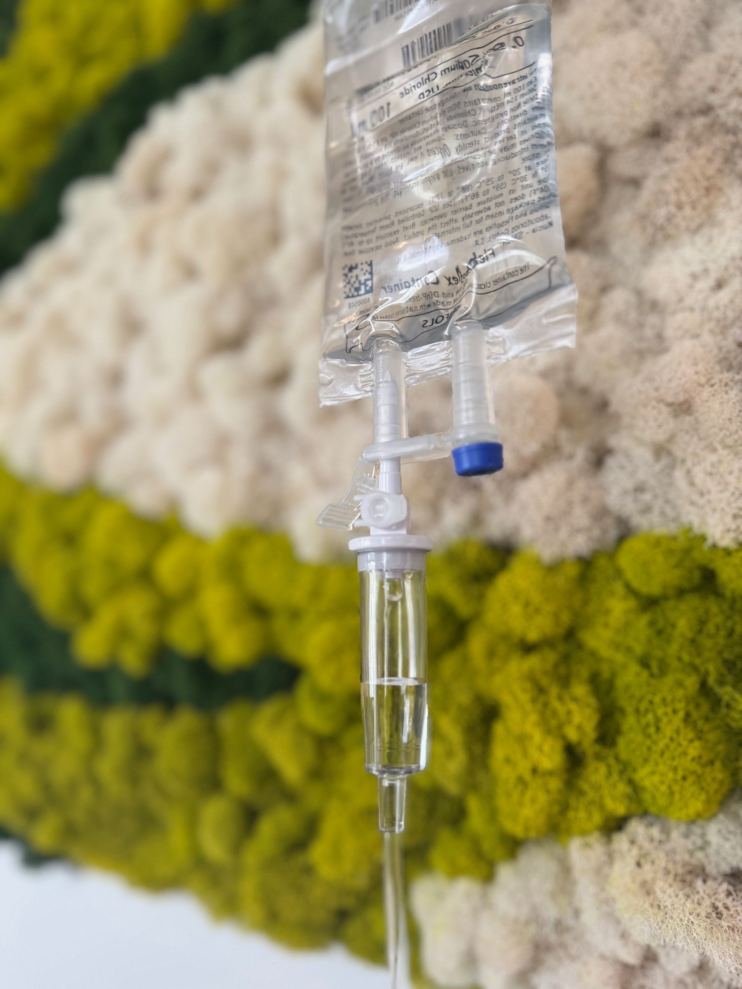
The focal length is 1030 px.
How long is the clear plastic tube near [394, 677] in reality?
A: 4.9 inches B: 3.0 inches
B: 3.0 inches
Any idea how wide the clear plastic tube near [394, 677] is?
0.7 inches
Tell me the distance from the viewpoint to the clear plastic tube near [394, 677].
A: 10.9 inches B: 19.9 inches
A: 10.9 inches
